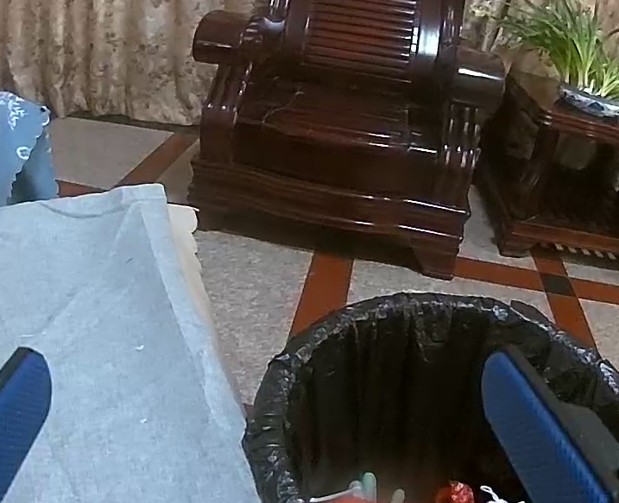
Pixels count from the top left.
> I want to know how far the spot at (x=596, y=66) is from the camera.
Its depth is about 1.446 m.
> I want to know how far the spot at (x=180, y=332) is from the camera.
Its depth is about 0.435 m.
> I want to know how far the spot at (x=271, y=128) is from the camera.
Its depth is about 1.382 m.
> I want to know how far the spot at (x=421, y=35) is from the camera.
Its depth is about 1.740 m.
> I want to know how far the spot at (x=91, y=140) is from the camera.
Its depth is about 2.035 m.
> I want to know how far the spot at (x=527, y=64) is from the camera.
Its depth is about 1.784 m.
